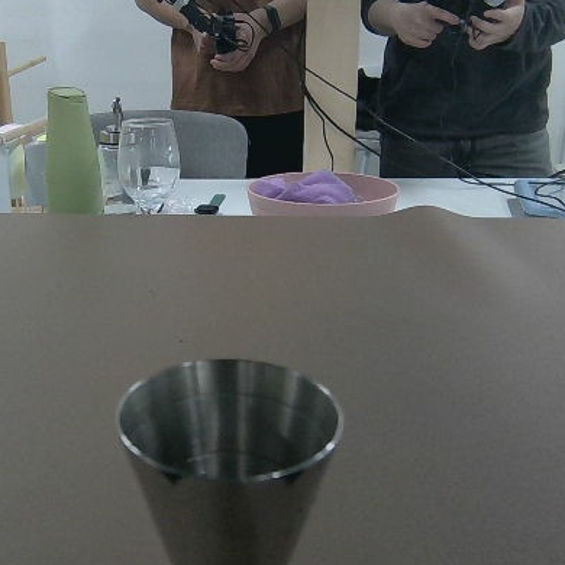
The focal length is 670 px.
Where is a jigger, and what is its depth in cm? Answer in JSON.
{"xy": [229, 441], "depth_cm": 16.5}
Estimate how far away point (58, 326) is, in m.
0.469
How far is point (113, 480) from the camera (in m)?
0.305
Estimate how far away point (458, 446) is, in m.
0.322
